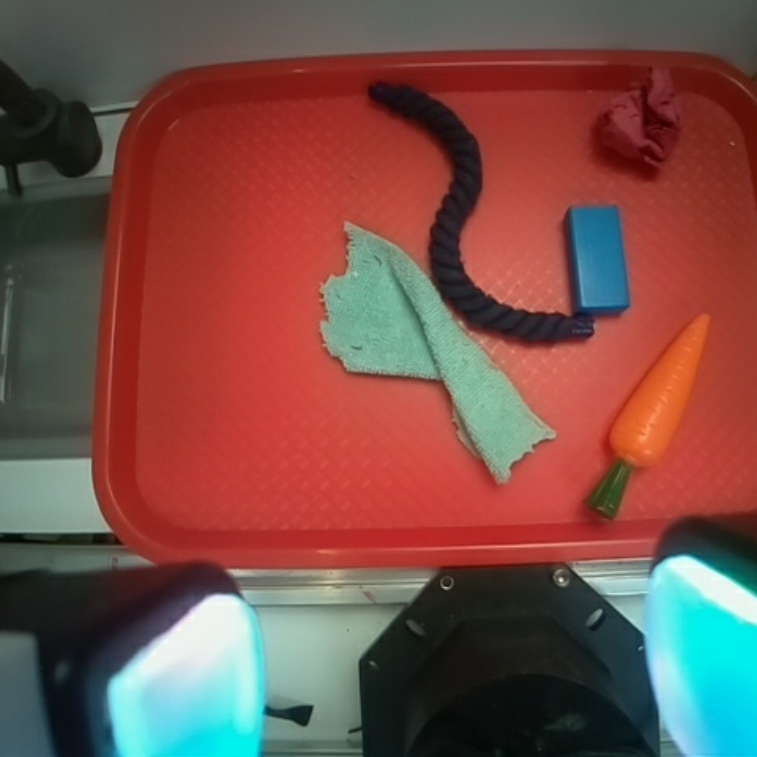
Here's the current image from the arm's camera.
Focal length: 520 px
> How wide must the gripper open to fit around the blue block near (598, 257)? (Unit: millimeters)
31
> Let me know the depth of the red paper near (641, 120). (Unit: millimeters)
285
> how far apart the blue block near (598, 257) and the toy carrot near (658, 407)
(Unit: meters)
0.090
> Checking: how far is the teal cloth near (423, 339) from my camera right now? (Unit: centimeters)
29.3
